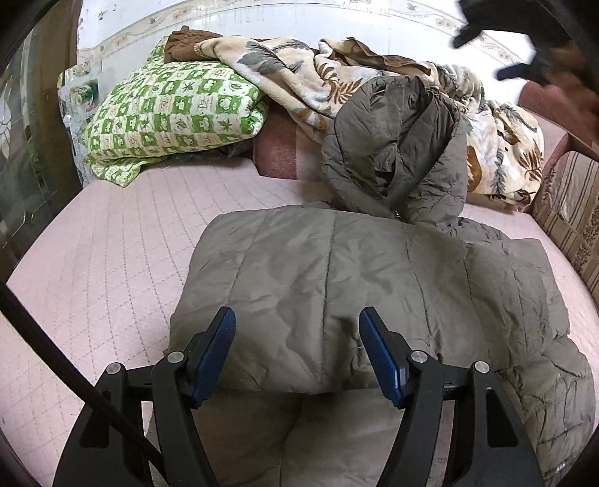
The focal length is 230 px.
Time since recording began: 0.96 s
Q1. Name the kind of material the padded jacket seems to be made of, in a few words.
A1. Quilted synthetic fabric

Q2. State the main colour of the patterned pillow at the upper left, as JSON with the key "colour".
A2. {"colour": "green"}

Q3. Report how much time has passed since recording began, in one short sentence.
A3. 0.96 s have passed since recording began.

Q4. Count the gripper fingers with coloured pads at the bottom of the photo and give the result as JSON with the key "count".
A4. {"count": 2}

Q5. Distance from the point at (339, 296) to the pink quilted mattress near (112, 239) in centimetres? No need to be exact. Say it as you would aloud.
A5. thirty-six centimetres

